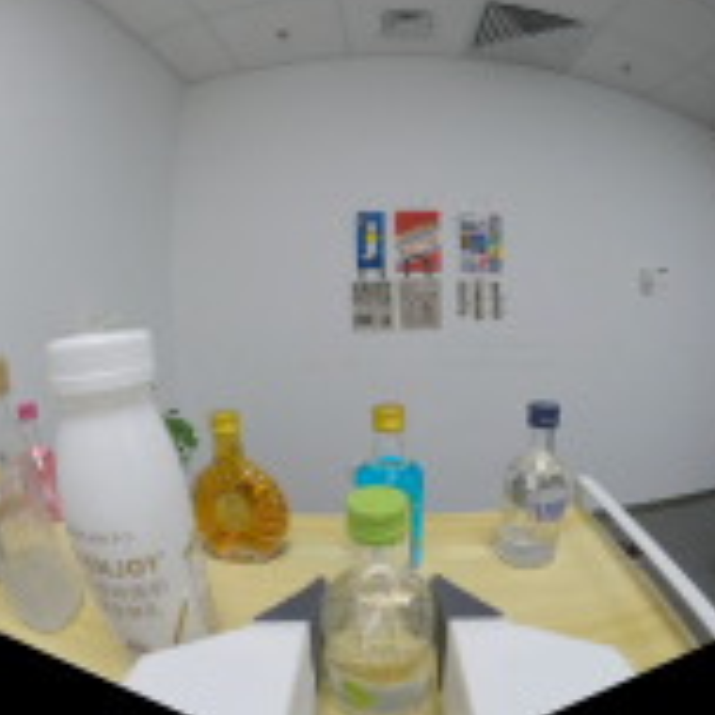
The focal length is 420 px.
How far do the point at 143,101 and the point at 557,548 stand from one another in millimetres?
2147

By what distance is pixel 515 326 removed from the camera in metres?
1.859

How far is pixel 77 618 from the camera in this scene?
14.8cm

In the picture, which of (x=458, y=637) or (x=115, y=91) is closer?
(x=458, y=637)

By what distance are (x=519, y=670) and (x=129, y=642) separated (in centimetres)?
13.9

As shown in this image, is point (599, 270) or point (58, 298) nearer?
point (58, 298)

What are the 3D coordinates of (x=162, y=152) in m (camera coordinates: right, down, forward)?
(-0.976, -1.041, 1.704)

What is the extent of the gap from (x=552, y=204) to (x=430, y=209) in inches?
24.60

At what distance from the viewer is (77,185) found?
1145mm

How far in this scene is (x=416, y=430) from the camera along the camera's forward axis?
1.947m

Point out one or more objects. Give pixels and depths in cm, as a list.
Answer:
- green cap (378, 515): 9.6 cm
- wooden table (627, 585): 17.1 cm
- dark blue cap (543, 416): 20.7 cm
- yellow cap (388, 421): 21.3 cm
- tall white bottle (119, 496): 10.7 cm
- round amber bottle (237, 505): 22.3 cm

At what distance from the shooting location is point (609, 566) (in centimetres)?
19.5

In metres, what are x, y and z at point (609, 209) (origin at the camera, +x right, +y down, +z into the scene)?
(1.298, -0.798, 1.749)

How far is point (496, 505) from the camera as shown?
197.1cm

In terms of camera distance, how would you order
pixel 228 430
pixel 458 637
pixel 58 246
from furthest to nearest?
pixel 58 246 → pixel 228 430 → pixel 458 637

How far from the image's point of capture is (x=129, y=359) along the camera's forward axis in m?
0.113

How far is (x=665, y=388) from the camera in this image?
183.5 centimetres

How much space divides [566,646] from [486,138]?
2.129 metres
